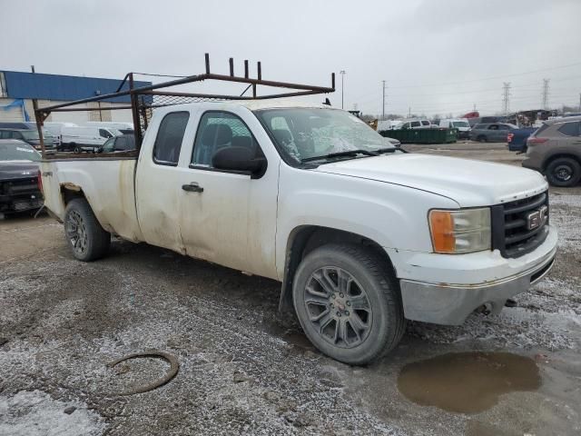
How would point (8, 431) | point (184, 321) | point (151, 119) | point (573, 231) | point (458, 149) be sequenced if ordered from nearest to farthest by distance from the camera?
1. point (8, 431)
2. point (184, 321)
3. point (151, 119)
4. point (573, 231)
5. point (458, 149)

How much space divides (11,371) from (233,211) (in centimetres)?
199

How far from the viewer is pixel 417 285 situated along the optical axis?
2.83 meters

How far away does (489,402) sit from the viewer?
9.30 ft

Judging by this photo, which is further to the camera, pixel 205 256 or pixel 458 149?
pixel 458 149

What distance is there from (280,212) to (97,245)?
3313mm

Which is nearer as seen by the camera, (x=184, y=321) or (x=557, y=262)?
(x=184, y=321)

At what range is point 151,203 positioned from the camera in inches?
183

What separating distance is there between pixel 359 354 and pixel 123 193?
318cm

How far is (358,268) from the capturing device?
3.08 m

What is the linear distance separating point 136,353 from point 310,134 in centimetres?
222

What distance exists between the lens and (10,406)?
2.93m

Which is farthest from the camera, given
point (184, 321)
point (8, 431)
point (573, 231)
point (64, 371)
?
point (573, 231)

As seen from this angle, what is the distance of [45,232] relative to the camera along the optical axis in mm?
8094

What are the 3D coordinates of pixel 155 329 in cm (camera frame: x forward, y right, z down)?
(396, -115, 94)

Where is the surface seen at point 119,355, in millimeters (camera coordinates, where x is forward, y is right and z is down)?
(3527, -1296, 1042)

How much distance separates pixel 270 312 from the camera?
4.25 metres

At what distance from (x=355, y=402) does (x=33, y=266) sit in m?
4.81

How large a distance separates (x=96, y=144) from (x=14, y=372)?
23.3 m

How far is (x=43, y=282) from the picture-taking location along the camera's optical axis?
17.2 feet

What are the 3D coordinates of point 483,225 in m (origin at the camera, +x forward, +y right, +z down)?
(2.82, 1.17, 0.05)

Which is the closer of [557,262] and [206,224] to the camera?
[206,224]

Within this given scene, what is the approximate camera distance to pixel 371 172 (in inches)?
126
